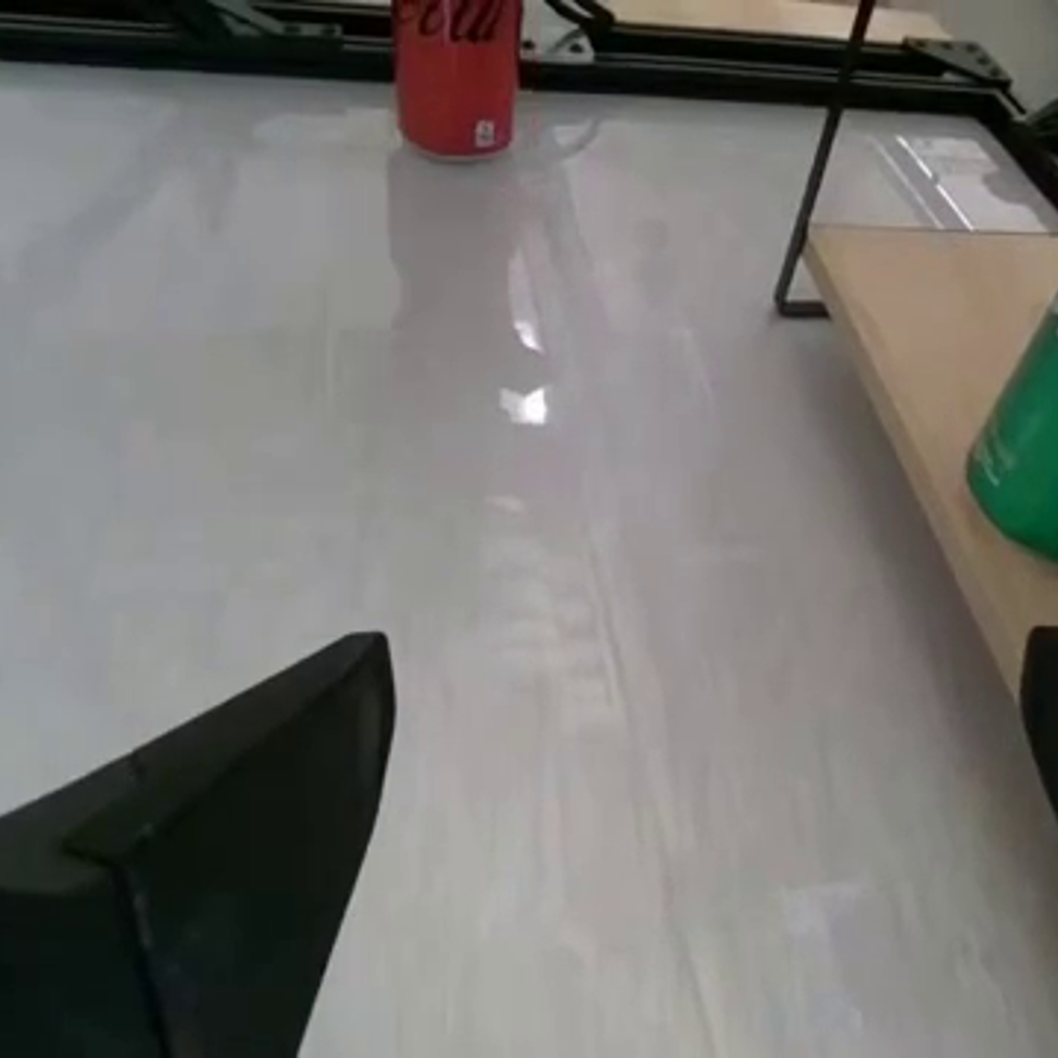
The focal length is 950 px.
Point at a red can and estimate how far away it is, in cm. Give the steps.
Position in the image: (445, 98)
Edge pixels: (398, 79), (515, 79)
Size in the image = 515 - 398 = 117 px
True size: about 6.2 cm
Depth = focal length * true size / size in the image = 950 * 6.2 / 117 = 50.3 cm
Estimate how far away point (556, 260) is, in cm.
48.0
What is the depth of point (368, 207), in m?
0.490
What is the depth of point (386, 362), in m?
0.411
